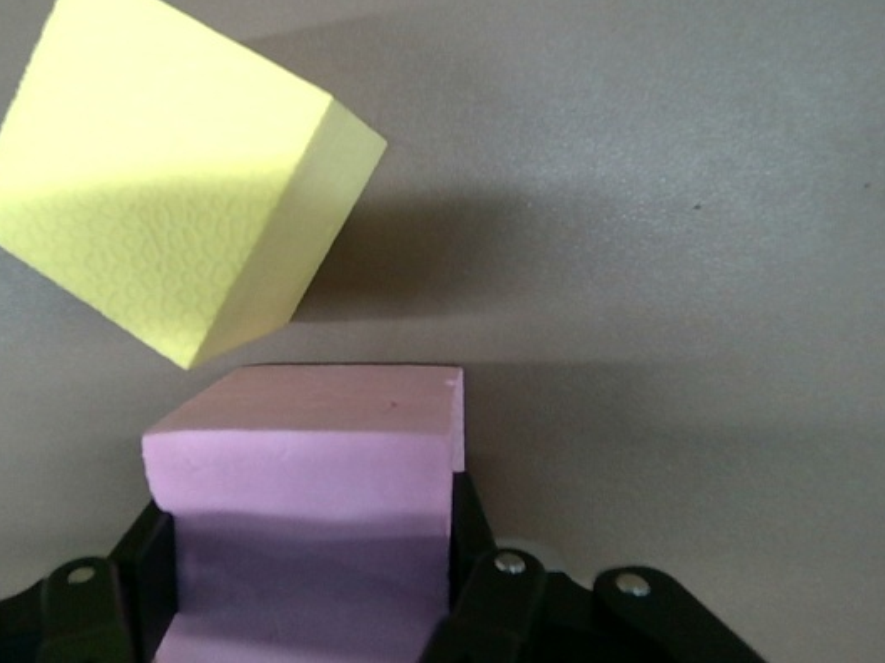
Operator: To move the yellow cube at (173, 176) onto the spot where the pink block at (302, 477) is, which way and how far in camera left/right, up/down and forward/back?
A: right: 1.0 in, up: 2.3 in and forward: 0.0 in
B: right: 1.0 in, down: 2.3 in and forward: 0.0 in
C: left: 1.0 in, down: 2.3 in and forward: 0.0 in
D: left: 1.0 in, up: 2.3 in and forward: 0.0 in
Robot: B
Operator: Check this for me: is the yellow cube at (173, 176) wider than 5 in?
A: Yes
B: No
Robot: B
